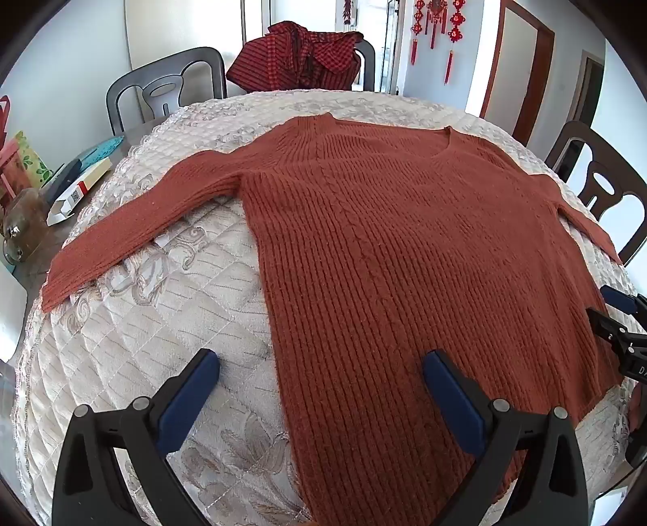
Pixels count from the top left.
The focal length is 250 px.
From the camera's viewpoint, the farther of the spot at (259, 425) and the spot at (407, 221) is the spot at (407, 221).
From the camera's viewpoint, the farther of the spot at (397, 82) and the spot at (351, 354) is the spot at (397, 82).
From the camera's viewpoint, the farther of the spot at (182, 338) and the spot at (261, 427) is the spot at (182, 338).
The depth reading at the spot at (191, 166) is 0.188 meters.
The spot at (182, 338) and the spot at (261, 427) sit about 0.063 meters from each other.
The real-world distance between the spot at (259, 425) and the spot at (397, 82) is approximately 3.768 meters.
